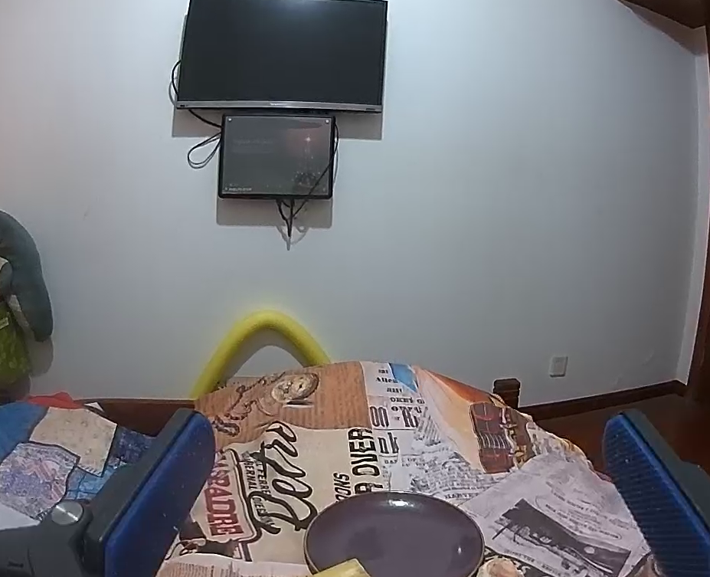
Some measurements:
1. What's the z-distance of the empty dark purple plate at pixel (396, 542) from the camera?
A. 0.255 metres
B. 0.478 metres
B.
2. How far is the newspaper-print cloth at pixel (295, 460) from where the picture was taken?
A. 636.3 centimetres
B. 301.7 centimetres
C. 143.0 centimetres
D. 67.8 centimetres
D.
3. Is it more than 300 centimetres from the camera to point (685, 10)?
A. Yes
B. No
B.
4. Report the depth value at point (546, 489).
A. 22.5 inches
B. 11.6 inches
A.
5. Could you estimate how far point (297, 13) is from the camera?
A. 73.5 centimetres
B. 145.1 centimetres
B.
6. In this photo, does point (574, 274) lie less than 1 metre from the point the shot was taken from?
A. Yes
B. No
B.
